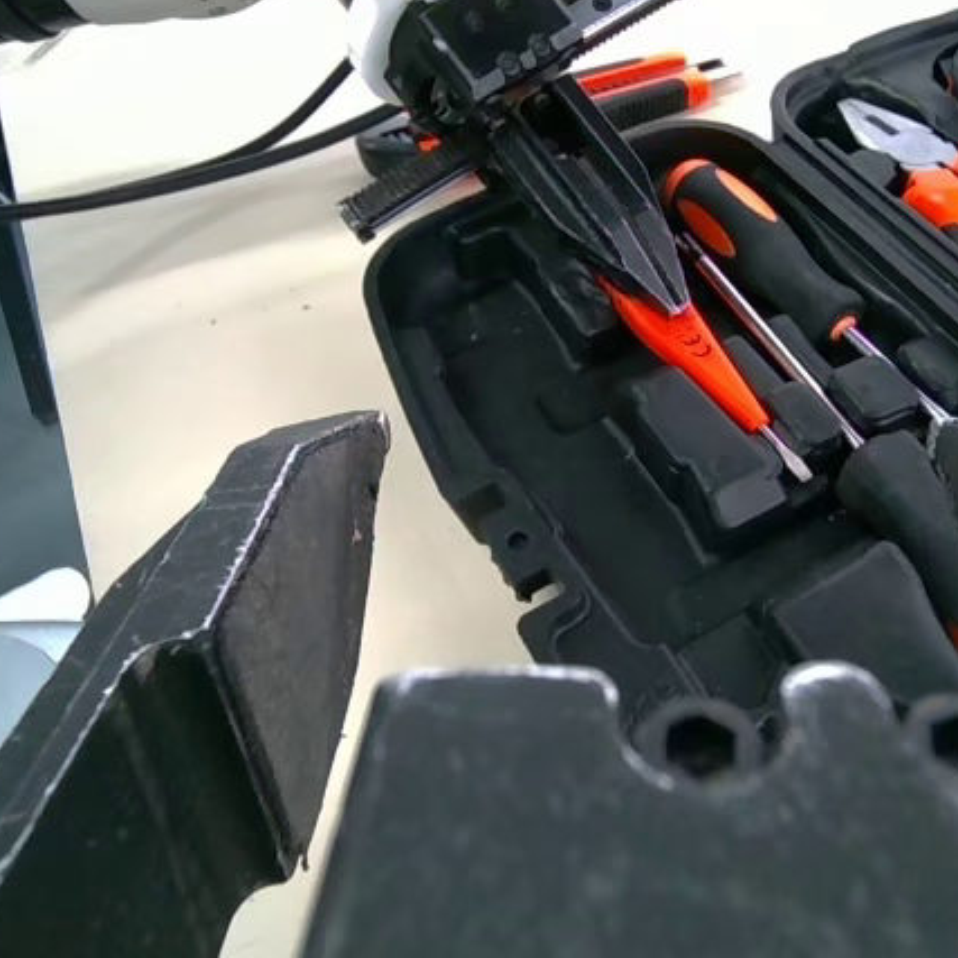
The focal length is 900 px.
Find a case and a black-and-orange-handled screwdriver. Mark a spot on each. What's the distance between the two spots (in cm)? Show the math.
Case: pixel (680, 570), depth ≈ 21.7 cm
Black-and-orange-handled screwdriver: pixel (734, 223), depth ≈ 27.1 cm
Offset in the image plane ≈ 9.8 cm
Depth offset = 27.1 − 21.7 = 5.4 cm
Total distance = √(offset in the image plane² + depth offset²) = √(9.8² + 5.4²) = 11.2 cm
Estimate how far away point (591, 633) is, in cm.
19.2
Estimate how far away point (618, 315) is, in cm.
26.0
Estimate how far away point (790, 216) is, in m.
0.28
